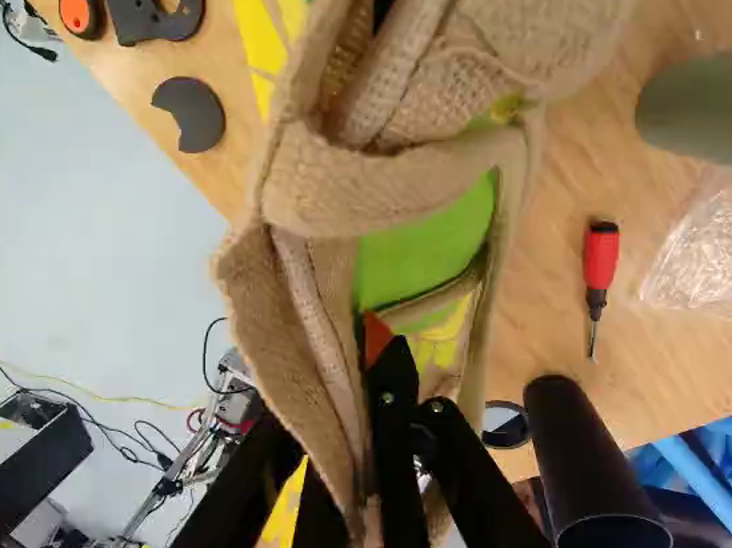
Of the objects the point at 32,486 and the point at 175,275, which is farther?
the point at 32,486

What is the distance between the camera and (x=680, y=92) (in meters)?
0.223

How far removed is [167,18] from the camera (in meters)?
0.307

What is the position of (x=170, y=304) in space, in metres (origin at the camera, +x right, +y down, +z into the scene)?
(-0.908, 0.143, 1.448)

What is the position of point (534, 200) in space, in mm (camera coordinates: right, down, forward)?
(169, -74, 325)

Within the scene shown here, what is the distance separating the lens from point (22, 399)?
76.81 inches

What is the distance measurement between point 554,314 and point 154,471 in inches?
105.34

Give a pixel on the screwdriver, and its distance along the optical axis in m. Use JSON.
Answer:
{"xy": [599, 259], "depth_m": 0.315}

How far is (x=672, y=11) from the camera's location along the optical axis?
24.4cm

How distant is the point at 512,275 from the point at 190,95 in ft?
1.328

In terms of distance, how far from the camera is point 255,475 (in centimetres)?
9.9

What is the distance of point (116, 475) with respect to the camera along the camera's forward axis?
7.230 ft

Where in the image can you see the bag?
[380, 191]

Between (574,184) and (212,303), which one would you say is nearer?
(574,184)

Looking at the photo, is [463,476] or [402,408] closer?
[463,476]

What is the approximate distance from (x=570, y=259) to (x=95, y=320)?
6.727 ft

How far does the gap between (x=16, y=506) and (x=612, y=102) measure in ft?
9.660

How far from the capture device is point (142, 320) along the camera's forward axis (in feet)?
5.004

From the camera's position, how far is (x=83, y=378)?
1812 millimetres
